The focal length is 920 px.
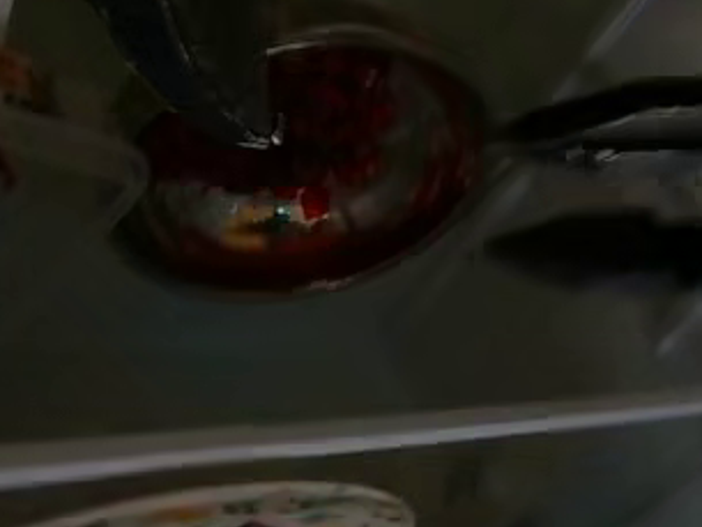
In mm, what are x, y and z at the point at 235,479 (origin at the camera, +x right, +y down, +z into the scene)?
(-36, 70, 301)

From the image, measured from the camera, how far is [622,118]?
213 mm

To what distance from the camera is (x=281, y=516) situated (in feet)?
1.036

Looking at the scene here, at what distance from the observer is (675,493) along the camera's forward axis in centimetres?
45.7

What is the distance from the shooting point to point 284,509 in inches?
12.24

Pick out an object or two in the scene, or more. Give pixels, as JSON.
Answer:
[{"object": "bowl", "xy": [311, 157]}]

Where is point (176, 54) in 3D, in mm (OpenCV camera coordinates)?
(-16, -19, 86)

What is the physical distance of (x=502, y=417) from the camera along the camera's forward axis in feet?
0.964

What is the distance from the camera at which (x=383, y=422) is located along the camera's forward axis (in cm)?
29.2

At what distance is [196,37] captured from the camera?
86 millimetres

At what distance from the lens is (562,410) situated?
30.5 cm
